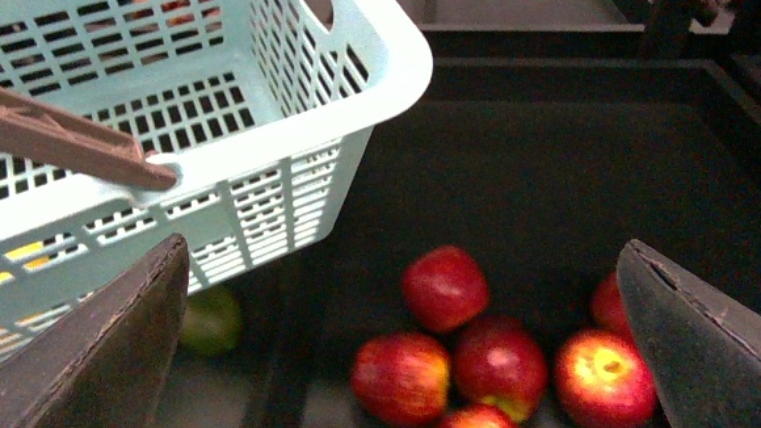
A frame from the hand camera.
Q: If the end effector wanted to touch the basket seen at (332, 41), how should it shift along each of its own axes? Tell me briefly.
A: Move the gripper 0.024m to the left, 0.030m down and 0.206m forward.
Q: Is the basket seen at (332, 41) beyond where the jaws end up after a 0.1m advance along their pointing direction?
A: yep
